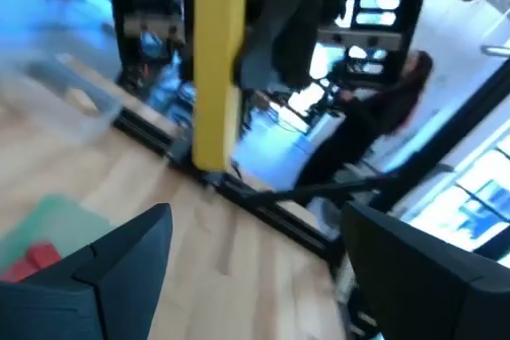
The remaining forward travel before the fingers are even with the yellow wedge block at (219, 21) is 0.036 m.
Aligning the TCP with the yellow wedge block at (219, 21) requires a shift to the left.
